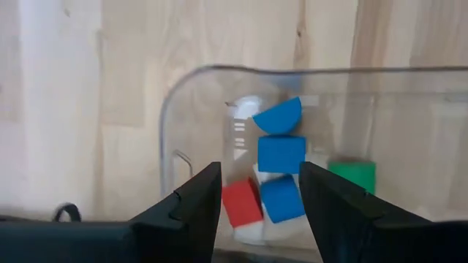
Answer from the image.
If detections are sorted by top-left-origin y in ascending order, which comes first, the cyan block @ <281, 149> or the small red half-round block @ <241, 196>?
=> The cyan block
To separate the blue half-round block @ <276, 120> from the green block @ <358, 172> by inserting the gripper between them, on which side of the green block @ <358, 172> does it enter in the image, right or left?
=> Left
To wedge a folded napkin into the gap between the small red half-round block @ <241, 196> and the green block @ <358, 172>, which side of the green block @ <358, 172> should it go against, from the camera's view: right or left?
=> Left
